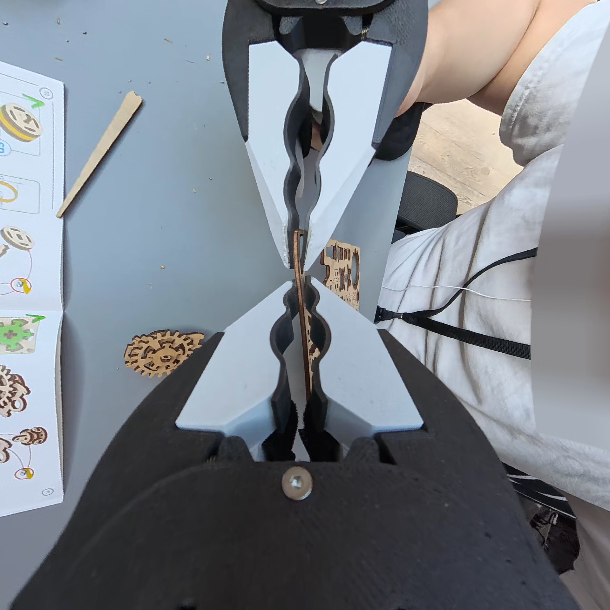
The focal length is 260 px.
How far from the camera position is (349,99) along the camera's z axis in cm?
11.5

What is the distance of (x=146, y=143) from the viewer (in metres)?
0.194

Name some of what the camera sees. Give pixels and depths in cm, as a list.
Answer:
- grey table (158, 204): 20.4 cm

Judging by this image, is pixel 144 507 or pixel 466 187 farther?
pixel 466 187

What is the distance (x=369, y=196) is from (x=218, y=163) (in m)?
0.164

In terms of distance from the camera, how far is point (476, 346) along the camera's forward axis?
0.298 metres

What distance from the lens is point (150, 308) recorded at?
211 mm

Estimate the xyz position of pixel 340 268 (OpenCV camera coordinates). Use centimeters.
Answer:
(2.8, -2.9, 20.6)

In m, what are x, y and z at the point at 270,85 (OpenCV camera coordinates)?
(-0.016, -0.102, 0.119)

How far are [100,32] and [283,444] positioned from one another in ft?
1.231

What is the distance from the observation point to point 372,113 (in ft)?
0.375

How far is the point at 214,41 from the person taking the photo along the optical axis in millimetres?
205

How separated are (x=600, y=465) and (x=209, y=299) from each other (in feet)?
1.204

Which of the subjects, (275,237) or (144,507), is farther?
(275,237)

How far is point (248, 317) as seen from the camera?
10.3 centimetres

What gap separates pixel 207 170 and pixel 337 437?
227 millimetres

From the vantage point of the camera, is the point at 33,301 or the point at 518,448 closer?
the point at 33,301

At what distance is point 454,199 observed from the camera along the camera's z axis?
1.730 feet
